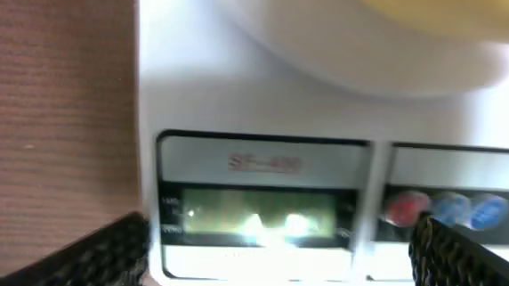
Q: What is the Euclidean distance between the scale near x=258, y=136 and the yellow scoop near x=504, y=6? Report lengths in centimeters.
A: approximately 8.0 cm
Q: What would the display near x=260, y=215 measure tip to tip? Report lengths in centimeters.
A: approximately 5.1 cm
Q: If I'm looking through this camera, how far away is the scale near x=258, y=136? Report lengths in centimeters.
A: approximately 8.9 cm
